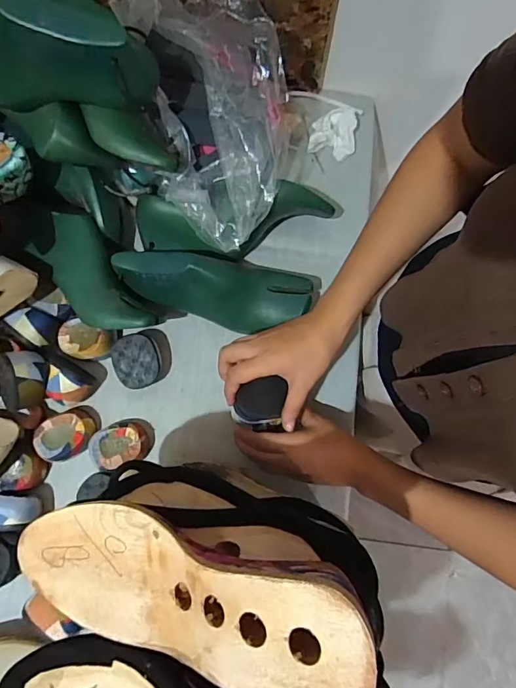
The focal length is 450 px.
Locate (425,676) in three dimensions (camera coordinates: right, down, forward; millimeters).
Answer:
(415, 821, 1121)

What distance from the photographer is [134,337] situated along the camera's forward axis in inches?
20.25

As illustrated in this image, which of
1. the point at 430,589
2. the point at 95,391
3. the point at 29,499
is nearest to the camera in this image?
the point at 29,499

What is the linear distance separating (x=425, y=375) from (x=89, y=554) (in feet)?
0.89

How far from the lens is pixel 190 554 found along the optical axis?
26.9cm

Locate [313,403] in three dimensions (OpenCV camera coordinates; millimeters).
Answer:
(66, 70, 537)

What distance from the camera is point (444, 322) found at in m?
0.31

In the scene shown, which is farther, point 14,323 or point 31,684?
point 14,323

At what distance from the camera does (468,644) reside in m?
1.14

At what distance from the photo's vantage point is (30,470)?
1.634 ft

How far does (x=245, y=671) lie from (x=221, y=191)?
0.45 m

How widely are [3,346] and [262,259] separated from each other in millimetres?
313

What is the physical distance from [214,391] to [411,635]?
1.00 metres

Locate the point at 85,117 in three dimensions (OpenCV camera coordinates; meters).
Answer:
(-0.171, -0.224, 0.449)

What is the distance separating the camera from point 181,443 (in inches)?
20.77

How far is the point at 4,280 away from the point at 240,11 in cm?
34.4

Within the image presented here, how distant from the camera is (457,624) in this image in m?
1.15

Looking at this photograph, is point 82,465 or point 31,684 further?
point 82,465

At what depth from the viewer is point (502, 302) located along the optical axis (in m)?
0.26

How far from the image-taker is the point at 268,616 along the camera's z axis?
0.22 m

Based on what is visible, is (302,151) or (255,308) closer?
(255,308)

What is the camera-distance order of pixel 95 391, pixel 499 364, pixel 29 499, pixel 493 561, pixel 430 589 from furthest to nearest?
pixel 430 589, pixel 95 391, pixel 29 499, pixel 493 561, pixel 499 364

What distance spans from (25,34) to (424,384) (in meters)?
0.43
